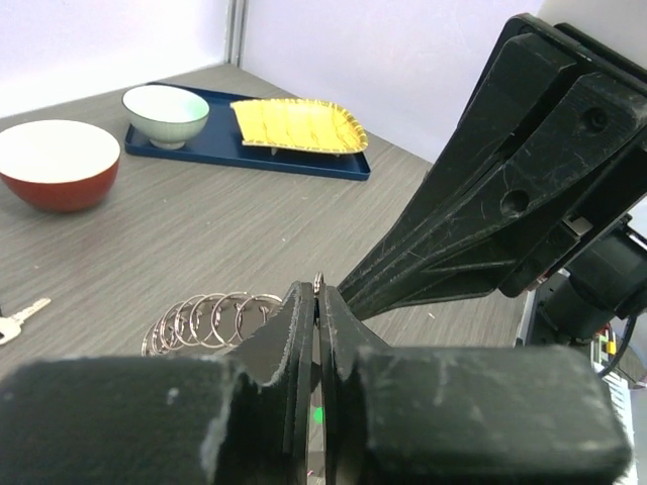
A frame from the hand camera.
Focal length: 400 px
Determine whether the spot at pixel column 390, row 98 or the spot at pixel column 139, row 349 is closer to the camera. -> the spot at pixel column 139, row 349
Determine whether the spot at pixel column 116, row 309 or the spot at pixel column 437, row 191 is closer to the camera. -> the spot at pixel column 437, row 191
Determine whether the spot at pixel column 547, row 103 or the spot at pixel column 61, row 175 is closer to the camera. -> the spot at pixel column 547, row 103
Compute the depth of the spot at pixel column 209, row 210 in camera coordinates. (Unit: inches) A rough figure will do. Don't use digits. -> nineteen inches
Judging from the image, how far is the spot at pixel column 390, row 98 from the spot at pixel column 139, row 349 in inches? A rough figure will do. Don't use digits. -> twenty-four inches
